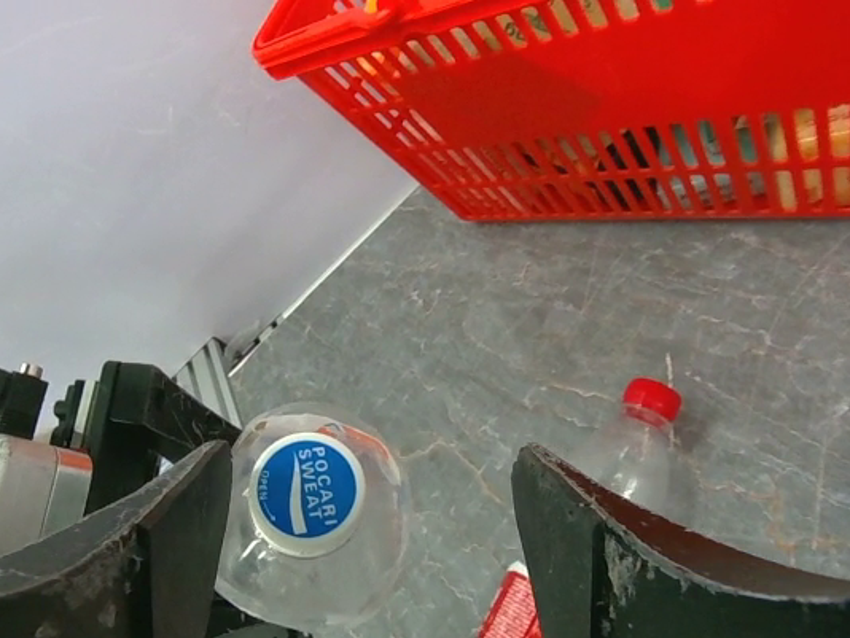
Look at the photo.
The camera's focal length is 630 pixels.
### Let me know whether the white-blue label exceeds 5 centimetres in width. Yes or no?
No

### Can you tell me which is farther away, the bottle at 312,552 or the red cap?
The red cap

